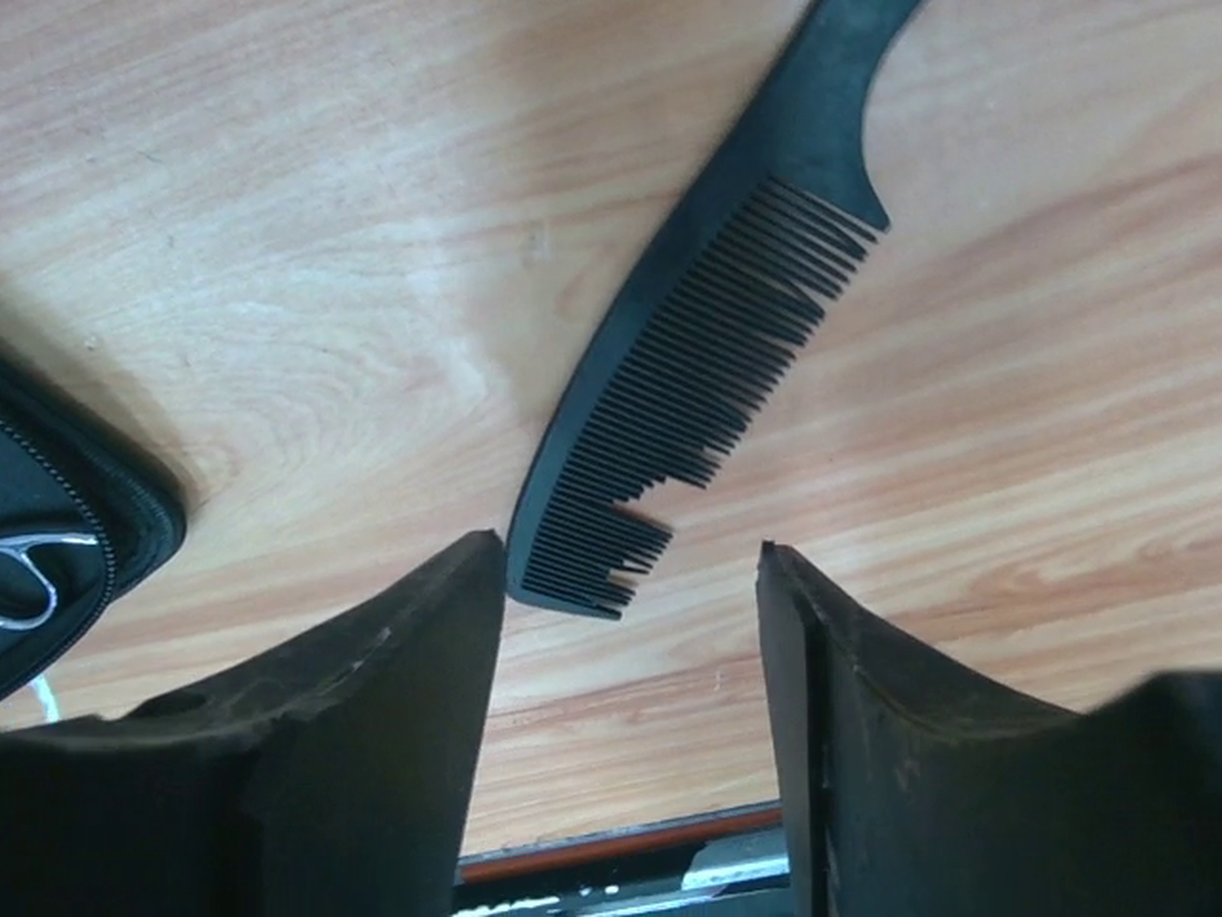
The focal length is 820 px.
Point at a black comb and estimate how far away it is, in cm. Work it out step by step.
Pixel: (766, 237)
Edge pixels: (646, 251), (795, 352)
Span in pixels = sqrt((795 - 646)**2 + (352 - 251)**2) = 180 px
True span ~ 3.4 cm
Depth = focal length * true span / span in pixels = 820 * 3.4 / 180 = 15.5 cm
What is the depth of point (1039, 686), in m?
0.22
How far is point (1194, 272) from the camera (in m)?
0.15
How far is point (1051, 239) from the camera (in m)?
0.14
